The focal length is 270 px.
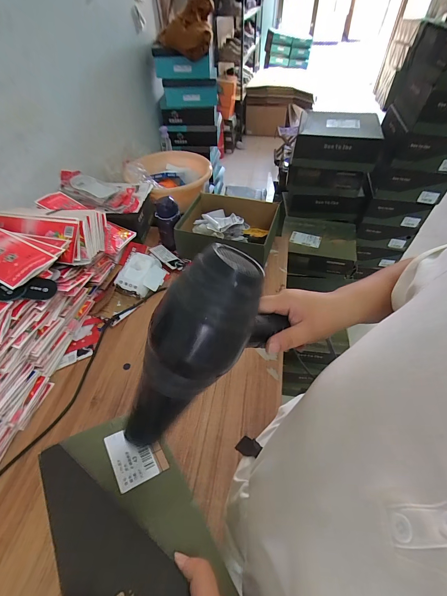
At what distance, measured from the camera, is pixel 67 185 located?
1075 millimetres

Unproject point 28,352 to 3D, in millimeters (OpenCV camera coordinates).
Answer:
(-462, 130, 648)

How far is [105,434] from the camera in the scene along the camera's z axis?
1.089 ft

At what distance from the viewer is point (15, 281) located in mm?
609

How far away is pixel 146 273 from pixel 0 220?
0.409 metres

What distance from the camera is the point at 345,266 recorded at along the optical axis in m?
1.153

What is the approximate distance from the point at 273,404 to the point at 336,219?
103.2 centimetres

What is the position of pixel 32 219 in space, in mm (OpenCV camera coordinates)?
(-526, -217, 752)

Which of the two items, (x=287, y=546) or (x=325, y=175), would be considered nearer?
(x=287, y=546)

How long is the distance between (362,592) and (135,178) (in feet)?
4.122

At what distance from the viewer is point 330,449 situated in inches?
8.13

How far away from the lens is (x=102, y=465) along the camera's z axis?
30.5 cm

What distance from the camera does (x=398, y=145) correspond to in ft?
3.294

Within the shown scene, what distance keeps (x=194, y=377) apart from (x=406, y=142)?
1203mm

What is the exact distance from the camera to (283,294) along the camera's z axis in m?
0.311

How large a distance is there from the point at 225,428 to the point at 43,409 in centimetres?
46.3

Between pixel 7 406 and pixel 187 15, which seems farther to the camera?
pixel 187 15

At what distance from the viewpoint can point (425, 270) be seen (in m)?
0.301

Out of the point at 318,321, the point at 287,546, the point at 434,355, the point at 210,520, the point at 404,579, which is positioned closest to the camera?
the point at 404,579

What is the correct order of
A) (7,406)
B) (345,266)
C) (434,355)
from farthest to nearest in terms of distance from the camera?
1. (345,266)
2. (7,406)
3. (434,355)

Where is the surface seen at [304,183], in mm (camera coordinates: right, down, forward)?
(362, -511, 1218)

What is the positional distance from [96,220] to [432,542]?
2.998ft

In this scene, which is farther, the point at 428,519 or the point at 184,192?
the point at 184,192
